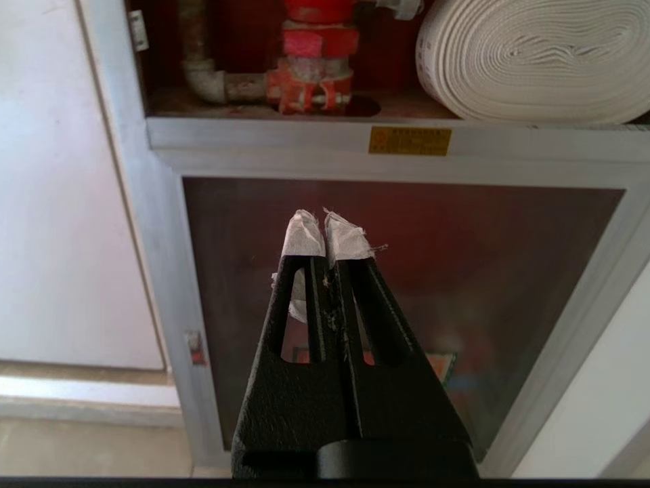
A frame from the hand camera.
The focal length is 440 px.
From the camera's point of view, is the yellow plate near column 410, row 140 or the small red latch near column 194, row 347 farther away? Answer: the small red latch
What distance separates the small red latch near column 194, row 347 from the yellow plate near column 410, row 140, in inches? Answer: 19.3 inches
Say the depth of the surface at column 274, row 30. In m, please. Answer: 0.601 metres
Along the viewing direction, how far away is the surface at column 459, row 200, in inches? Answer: 23.0 inches
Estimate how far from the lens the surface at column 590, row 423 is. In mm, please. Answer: 763 millimetres
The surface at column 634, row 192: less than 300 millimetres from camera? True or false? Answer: false
